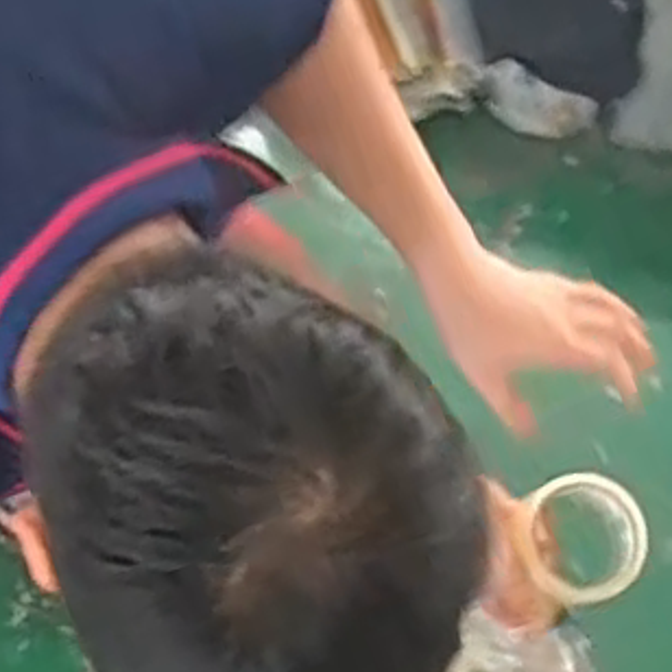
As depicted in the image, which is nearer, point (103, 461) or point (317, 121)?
point (103, 461)

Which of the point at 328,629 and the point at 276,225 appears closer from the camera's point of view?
the point at 328,629

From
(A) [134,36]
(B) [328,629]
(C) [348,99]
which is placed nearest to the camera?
(B) [328,629]

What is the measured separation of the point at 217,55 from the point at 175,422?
22.8 cm

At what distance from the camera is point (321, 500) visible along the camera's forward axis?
456mm

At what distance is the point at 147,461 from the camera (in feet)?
1.508

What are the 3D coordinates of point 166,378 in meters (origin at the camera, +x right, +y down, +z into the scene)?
(-0.062, 0.016, 0.471)

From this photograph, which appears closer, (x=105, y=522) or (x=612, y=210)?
(x=105, y=522)

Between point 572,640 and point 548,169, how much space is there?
926 millimetres

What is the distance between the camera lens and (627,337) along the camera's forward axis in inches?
36.04

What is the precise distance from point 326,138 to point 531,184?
102.6cm

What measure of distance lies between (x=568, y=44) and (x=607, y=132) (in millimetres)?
155

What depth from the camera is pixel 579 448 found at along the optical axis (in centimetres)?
159.2

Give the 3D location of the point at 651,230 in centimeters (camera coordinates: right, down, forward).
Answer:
(44.0, -14.7, 182.8)

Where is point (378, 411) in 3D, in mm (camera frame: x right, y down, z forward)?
(16, 28, 479)

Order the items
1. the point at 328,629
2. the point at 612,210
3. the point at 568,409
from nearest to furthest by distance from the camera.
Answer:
the point at 328,629 → the point at 568,409 → the point at 612,210

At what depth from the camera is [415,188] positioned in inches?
34.75

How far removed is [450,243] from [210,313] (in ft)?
1.392

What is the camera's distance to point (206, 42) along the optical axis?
24.10 inches

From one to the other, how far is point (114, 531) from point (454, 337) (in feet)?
1.523

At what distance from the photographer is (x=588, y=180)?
184.3 cm

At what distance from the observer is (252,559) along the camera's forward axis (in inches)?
17.76

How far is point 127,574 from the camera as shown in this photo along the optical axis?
46.4cm
